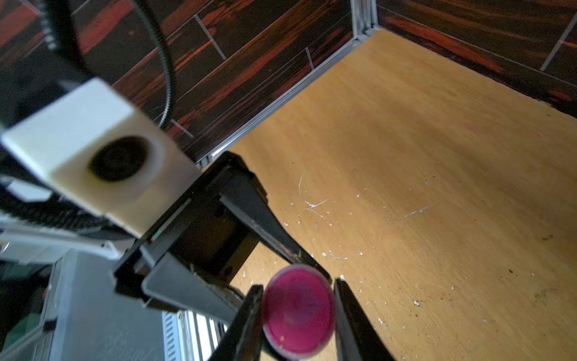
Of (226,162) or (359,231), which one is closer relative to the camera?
(226,162)

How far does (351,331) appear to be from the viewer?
0.205ft

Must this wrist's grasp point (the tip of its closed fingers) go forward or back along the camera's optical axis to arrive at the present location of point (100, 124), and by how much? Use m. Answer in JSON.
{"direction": "back", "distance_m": 0.036}

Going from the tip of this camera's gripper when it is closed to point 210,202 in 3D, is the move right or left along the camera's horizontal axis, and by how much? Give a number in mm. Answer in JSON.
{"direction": "left", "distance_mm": 51}

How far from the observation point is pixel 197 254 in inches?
5.05

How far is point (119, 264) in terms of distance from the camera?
0.114 metres

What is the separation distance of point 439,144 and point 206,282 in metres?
0.458

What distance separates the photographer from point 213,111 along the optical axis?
65.0 centimetres

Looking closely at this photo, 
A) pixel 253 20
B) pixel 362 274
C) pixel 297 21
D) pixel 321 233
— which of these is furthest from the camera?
pixel 297 21

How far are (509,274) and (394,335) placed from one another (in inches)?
7.16

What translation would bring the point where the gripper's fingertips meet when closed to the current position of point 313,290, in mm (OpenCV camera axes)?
(8, -7, -11)

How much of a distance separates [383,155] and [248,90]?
0.464m

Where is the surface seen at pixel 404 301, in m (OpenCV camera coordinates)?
(0.177, 0.181, 0.319)

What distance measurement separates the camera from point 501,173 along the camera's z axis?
338 mm

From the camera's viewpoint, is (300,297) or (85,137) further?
(300,297)

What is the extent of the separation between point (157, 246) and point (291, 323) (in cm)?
8.4

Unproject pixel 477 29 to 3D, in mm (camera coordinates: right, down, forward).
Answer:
(360, -271, 391)

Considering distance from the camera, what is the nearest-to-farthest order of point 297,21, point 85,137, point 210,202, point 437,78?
point 85,137
point 210,202
point 437,78
point 297,21

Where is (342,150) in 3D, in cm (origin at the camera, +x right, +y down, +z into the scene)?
(11.9, -6.1, 47.5)

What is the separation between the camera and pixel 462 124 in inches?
15.56

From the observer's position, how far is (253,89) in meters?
0.666

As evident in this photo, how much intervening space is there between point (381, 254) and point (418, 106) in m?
0.312

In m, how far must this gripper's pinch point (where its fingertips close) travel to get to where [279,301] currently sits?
0.013

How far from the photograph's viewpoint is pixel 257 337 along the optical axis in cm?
8.1

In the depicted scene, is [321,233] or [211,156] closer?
[321,233]

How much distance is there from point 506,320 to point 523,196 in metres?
0.174

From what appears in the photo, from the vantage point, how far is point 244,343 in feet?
0.215
